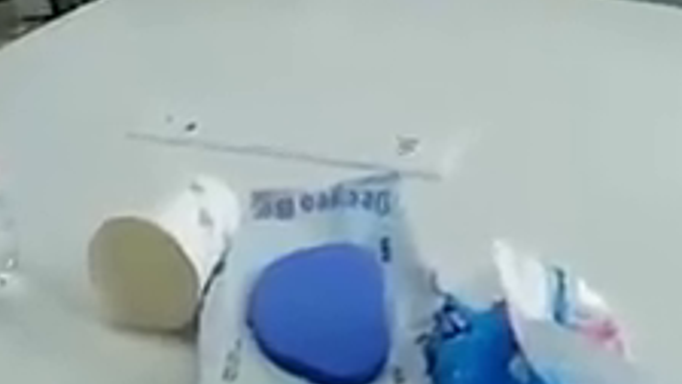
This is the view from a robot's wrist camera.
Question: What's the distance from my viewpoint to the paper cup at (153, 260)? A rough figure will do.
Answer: It's roughly 14 inches from the lens.

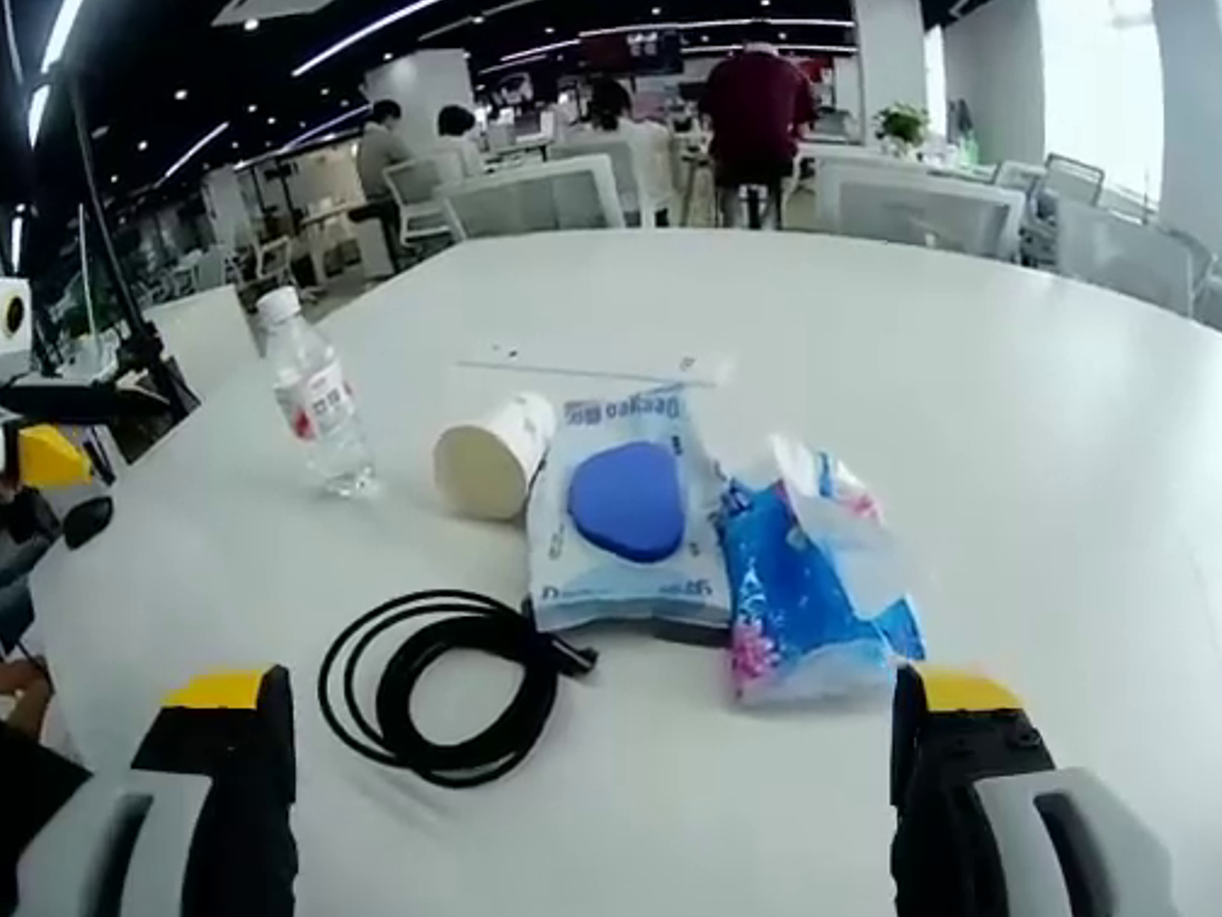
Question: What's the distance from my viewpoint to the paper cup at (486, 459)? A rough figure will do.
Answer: It's roughly 13 inches from the lens.

